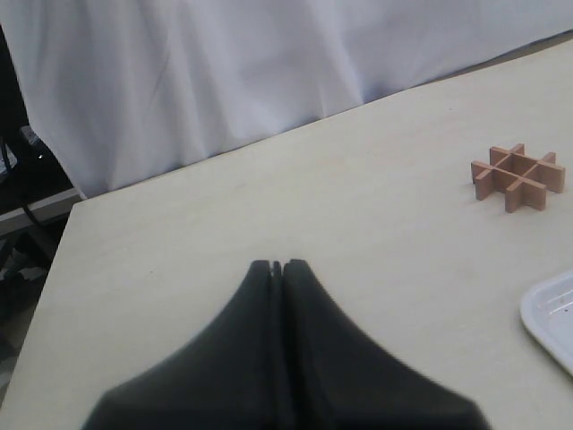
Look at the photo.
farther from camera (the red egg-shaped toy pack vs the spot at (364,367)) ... Not in the image
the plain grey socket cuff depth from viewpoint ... No plain grey socket cuff visible
